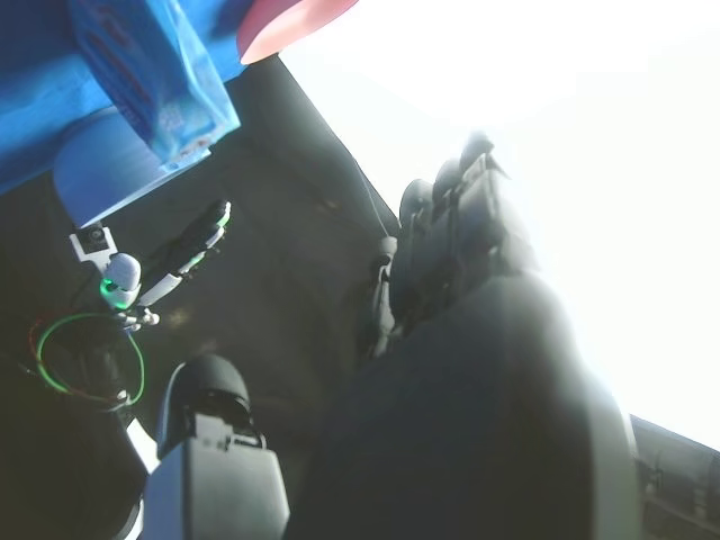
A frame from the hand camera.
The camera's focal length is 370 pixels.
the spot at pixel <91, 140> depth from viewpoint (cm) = 28
